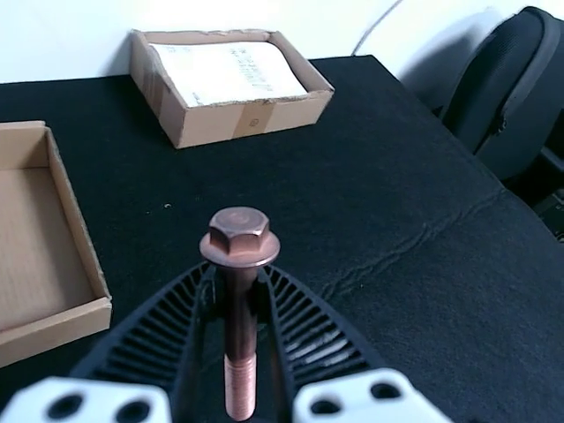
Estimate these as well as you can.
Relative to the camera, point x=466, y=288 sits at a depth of 39.9cm.
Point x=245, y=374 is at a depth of 13.9cm.
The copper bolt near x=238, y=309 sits 11.7cm from the camera.
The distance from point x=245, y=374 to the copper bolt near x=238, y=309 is 3.6cm.
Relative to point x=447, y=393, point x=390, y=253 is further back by 7.2cm.
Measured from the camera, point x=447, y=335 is 35.8cm away.
